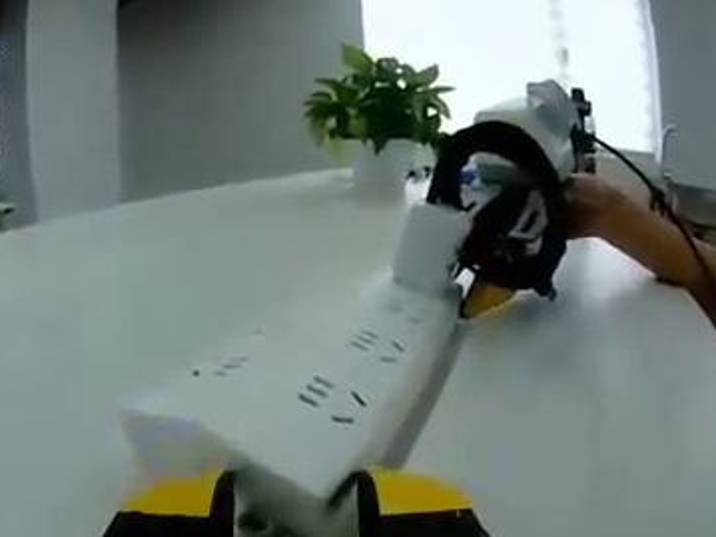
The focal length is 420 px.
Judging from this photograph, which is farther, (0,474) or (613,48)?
(613,48)

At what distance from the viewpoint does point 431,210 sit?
247 millimetres

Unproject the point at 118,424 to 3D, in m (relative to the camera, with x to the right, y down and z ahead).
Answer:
(-0.105, 0.071, 0.158)

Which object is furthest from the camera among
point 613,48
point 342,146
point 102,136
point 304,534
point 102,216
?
point 102,136

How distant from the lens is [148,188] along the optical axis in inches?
131.41

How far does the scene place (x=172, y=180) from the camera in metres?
3.18

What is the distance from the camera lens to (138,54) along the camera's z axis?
2998 mm

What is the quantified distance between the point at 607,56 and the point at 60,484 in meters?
2.35

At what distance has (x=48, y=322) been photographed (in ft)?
0.84

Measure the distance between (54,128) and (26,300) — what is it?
2420 millimetres

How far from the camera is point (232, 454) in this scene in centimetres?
10.3

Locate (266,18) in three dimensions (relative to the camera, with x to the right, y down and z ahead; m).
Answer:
(-0.544, -1.669, 2.411)

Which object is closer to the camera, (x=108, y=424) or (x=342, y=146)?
(x=108, y=424)

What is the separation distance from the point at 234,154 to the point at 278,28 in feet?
3.13

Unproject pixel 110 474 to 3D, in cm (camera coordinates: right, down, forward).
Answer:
(-9.1, 8.0, 12.6)

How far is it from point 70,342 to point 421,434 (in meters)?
0.23

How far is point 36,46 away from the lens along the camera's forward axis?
1.72 meters

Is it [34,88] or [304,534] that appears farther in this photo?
[34,88]

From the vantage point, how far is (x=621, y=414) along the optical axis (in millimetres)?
159

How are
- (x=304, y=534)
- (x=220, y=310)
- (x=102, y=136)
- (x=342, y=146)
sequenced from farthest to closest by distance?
(x=102, y=136)
(x=342, y=146)
(x=220, y=310)
(x=304, y=534)

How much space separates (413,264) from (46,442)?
0.22 metres

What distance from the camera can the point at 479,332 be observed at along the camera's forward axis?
0.825 feet

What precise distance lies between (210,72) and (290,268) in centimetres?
291.4
